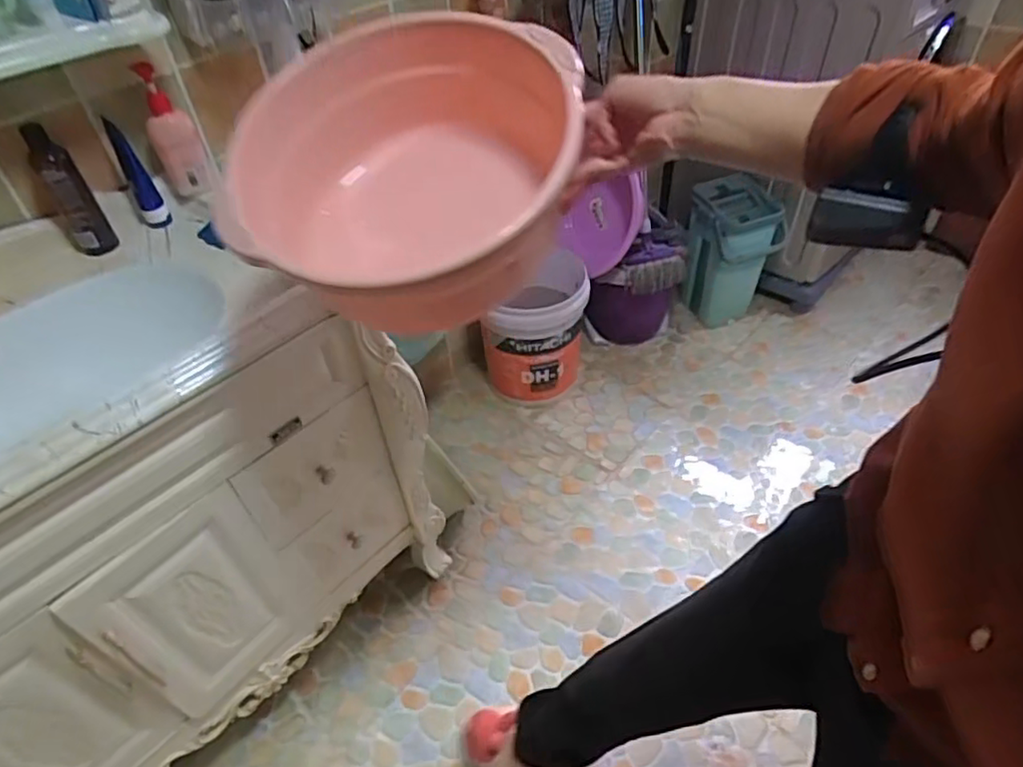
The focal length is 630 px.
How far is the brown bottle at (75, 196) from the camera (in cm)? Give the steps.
Endpoints: (27, 122), (103, 255)
Actual size ≈ 22.2 cm
Size in pixels = √((103 − 27)² + (255 − 122)²) = 153 px
Depth = focal length × actual size ÷ size in pixels = 630 × 22.2 ÷ 153 = 91.4 cm
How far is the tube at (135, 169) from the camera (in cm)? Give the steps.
Endpoints: (103, 115), (160, 227)
Actual size ≈ 19.4 cm
Size in pixels = √((160 − 103)² + (227 − 115)²) = 126 px
Depth = focal length × actual size ÷ size in pixels = 630 × 19.4 ÷ 126 = 97.0 cm
